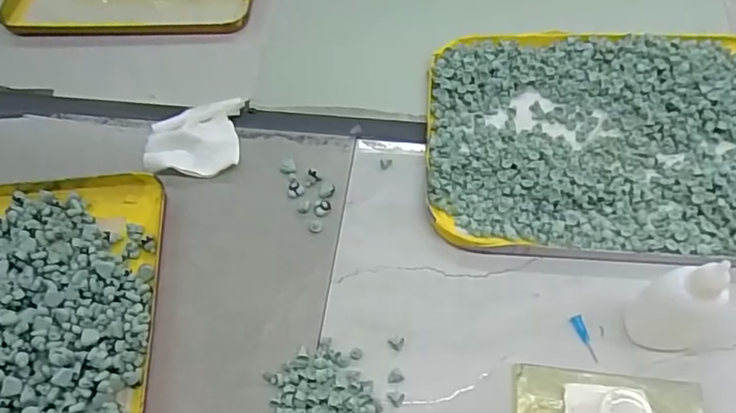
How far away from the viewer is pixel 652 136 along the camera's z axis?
44.5 centimetres

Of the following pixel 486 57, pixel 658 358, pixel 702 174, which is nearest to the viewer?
pixel 658 358

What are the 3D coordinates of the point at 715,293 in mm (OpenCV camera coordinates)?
(183, 46, 315)

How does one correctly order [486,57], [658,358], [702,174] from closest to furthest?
1. [658,358]
2. [702,174]
3. [486,57]

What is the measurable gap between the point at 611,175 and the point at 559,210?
0.150 feet

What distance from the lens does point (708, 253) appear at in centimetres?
38.7

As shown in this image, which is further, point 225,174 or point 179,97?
point 179,97

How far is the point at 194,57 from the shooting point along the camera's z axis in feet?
1.657

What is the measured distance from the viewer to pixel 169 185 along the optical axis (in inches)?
17.38

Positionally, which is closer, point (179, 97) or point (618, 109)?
point (618, 109)

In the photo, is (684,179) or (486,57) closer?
(684,179)

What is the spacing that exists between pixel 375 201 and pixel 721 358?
0.799 feet

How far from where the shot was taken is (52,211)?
431mm

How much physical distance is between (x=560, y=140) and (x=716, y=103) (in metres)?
0.117

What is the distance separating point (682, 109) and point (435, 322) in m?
0.251

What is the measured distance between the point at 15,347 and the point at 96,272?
0.067m

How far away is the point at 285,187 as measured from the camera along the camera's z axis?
44.4cm

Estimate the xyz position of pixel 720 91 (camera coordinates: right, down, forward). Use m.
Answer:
(0.267, -0.088, 0.453)

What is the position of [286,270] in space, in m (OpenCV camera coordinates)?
(-0.058, 0.045, 0.407)

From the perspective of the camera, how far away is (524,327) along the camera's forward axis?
38.3 cm

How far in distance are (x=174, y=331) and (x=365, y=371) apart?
131mm

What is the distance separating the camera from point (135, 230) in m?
0.422

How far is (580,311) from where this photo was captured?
0.386 meters
